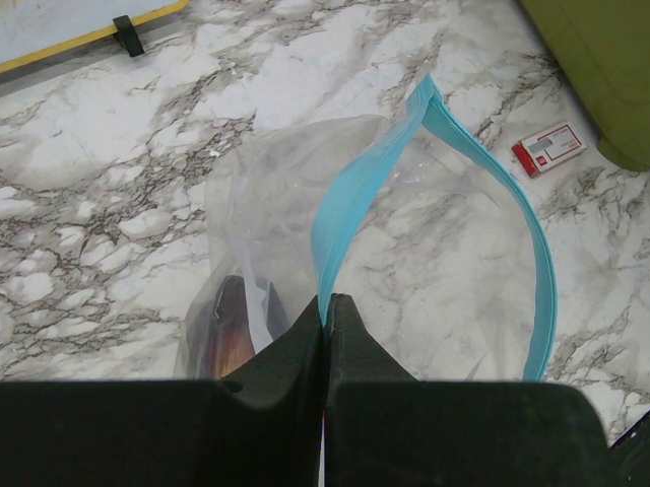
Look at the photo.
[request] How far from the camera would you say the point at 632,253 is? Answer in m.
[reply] 0.42 metres.
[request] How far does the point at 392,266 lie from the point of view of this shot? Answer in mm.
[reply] 382 millimetres.
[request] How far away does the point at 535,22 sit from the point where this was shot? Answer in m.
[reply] 0.46 metres.
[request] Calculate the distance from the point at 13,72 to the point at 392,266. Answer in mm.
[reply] 361 millimetres.
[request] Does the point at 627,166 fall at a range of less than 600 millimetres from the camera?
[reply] Yes.
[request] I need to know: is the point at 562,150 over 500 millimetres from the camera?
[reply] No.
